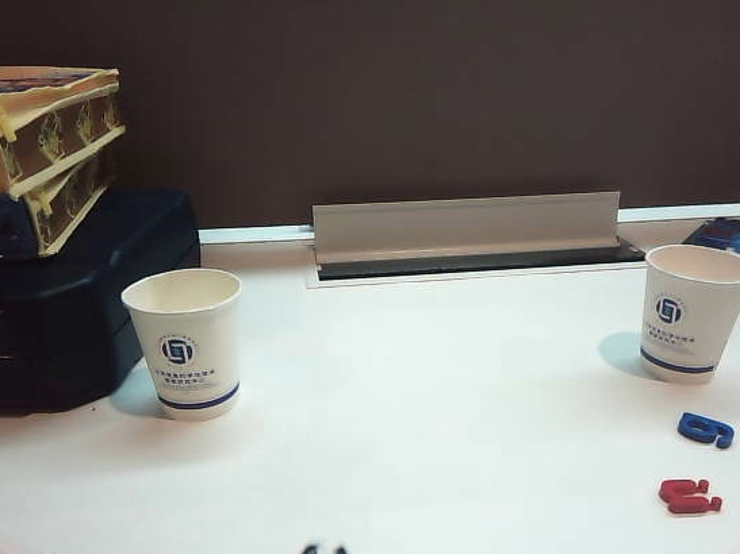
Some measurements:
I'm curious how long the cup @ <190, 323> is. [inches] 4.0 inches
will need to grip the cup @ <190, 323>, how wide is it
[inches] 2.3 inches
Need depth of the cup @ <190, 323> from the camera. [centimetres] 37.4 centimetres
